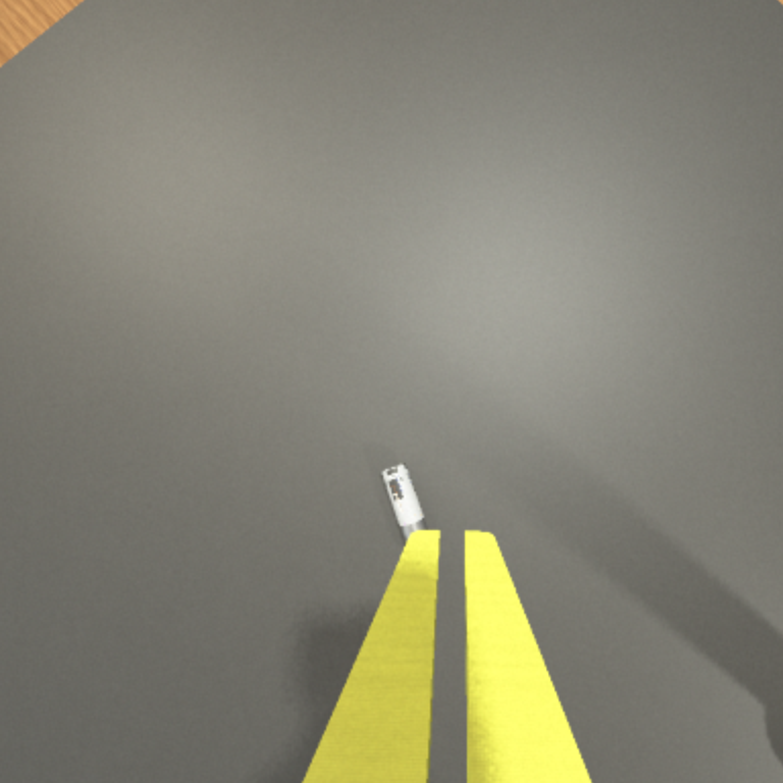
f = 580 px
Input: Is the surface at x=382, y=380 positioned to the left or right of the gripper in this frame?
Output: left
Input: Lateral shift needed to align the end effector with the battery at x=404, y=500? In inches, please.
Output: 1.3 inches to the left
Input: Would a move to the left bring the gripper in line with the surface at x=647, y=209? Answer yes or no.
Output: no
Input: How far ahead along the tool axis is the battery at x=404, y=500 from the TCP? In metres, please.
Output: 0.241 metres
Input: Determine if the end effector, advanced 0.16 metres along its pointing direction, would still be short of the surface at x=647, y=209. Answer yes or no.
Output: yes
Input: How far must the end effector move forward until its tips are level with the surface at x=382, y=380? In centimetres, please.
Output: 29.8 centimetres
